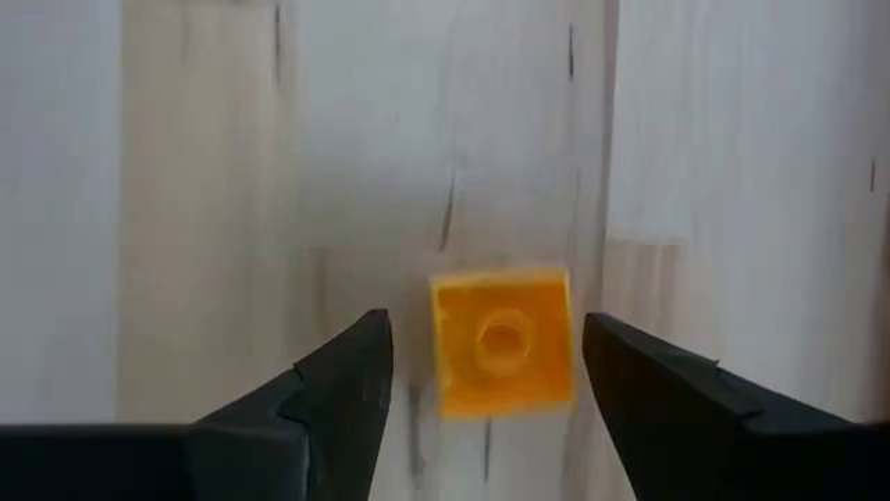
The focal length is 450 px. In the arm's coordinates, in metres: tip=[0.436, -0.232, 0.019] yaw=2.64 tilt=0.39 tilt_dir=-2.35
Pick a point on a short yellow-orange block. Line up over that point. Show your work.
Short yellow-orange block: at (502, 319)
Going straight down, the gripper lands at: (495, 329)
Gap right in the image ≈ 0.001 m
Gap up in the image ≈ 0.003 m
Image right, in the arm's axes = (cos(yaw), sin(yaw)) = (cos(2.64), sin(2.64)) = (-0.877, 0.481)
Image up, in the arm's axes = (-sin(yaw), cos(yaw)) = (-0.481, -0.877)
Move = gap right × image right + gap up × image up = 0.001 × (-0.877, 0.481) + 0.003 × (-0.481, -0.877) = (-0.002, -0.002) m
Target = tip + move = (0.436, -0.232) + (-0.002, -0.002) = (0.434, -0.234) m
Distance to move = √((-0.002)² + (-0.002)²) = 0.003 m
Lined up already (within 0.02 m)? 0.003 < 0.02, so yes
